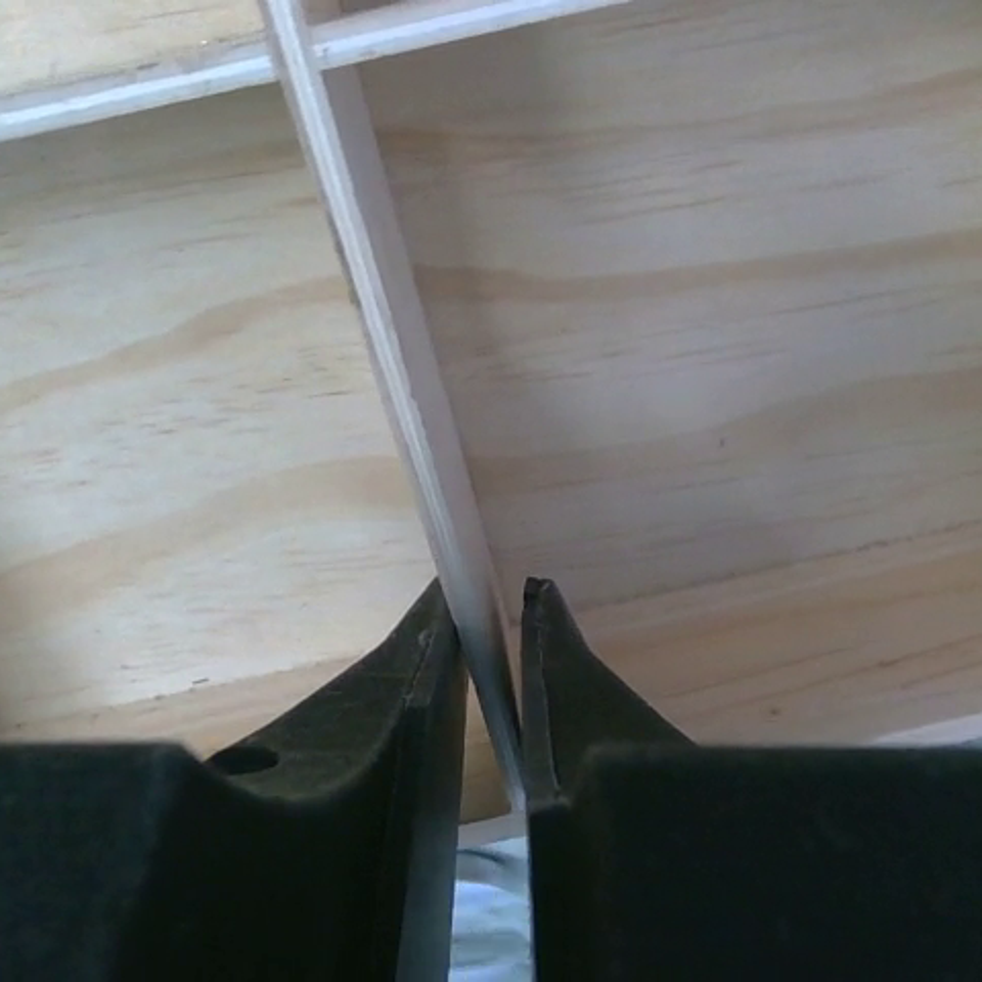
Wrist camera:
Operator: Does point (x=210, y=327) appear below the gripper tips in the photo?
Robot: no
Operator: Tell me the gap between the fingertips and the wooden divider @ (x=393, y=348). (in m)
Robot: 0.056 m
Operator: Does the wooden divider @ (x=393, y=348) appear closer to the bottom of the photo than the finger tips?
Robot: no
